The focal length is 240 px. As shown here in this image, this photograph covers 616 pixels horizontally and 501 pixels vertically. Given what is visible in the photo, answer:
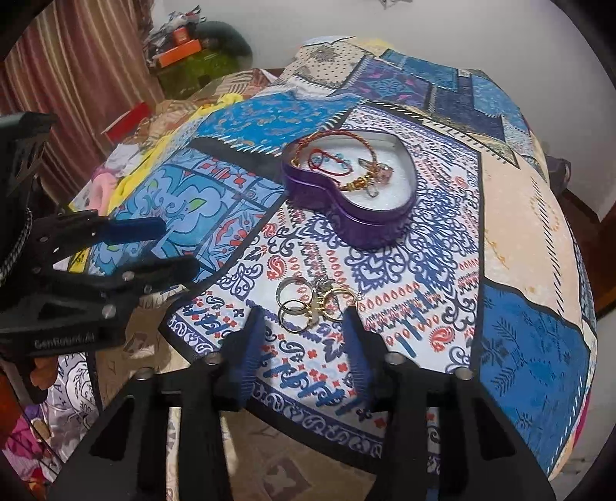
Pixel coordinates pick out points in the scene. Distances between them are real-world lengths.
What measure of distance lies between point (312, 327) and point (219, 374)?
0.211ft

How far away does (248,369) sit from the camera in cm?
8.1

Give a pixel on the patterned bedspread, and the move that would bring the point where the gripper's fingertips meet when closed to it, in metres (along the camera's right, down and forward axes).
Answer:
[389, 270], offset (0.054, -0.027, 0.010)

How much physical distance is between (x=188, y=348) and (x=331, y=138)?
18.0 cm

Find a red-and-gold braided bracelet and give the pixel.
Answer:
(339,135)

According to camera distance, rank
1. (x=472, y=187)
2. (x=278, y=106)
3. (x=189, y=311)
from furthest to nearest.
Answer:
1. (x=278, y=106)
2. (x=472, y=187)
3. (x=189, y=311)

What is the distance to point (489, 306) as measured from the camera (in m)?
0.12

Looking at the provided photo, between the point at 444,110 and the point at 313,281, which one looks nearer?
the point at 313,281

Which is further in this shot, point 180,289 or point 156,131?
point 156,131

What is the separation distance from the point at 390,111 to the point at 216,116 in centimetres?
24.7

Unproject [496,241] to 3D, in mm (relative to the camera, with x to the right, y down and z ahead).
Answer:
(169, -12, 153)

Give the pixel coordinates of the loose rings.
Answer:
[308,305]

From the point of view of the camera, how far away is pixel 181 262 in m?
0.13

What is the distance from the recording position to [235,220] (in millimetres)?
186

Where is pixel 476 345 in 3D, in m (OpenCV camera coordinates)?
(0.100, 0.052, 0.100)

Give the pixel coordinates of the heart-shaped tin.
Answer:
[362,216]

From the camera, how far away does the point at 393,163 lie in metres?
0.16

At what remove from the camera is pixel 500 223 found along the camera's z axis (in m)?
0.16

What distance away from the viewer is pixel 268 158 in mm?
219

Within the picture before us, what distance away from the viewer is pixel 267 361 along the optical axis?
0.374 feet

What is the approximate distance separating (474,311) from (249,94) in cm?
106.2
